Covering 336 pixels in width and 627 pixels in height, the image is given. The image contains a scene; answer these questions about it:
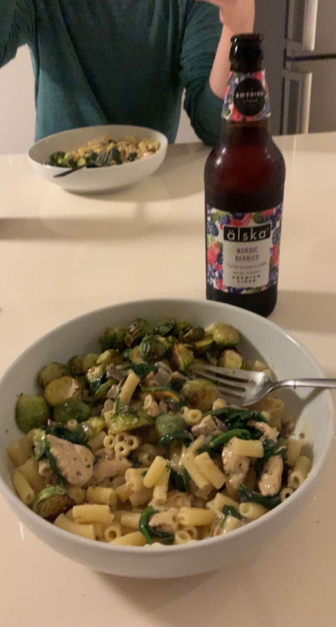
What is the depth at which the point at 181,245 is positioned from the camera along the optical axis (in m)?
0.96

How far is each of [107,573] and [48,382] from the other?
0.73ft

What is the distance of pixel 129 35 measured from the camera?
62.3 inches

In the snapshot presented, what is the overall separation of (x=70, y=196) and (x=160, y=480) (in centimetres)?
82

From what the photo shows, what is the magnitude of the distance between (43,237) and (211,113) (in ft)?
2.08

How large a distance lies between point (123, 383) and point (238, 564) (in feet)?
0.73

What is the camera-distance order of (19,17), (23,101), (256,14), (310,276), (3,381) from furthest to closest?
1. (23,101)
2. (256,14)
3. (19,17)
4. (310,276)
5. (3,381)

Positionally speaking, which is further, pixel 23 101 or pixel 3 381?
pixel 23 101

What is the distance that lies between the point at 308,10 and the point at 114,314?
2158 mm

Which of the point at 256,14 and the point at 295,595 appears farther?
the point at 256,14

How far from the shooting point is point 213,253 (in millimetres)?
681

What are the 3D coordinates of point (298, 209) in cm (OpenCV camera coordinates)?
(26, -21, 105)

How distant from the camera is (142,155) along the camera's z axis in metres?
1.21

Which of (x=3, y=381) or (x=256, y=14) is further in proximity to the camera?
(x=256, y=14)

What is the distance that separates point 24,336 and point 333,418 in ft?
1.48

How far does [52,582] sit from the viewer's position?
458 millimetres

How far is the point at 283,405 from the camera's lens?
0.58 metres

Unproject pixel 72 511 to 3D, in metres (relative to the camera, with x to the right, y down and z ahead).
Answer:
(-0.09, 0.18, 0.47)

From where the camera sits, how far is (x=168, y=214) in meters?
1.06

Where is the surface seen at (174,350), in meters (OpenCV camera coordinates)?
(0.01, 0.05, 0.64)

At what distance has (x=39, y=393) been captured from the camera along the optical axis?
1.98 feet

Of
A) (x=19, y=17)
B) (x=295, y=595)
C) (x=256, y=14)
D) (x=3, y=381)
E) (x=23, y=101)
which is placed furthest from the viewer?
(x=23, y=101)

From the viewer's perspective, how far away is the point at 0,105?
284 cm
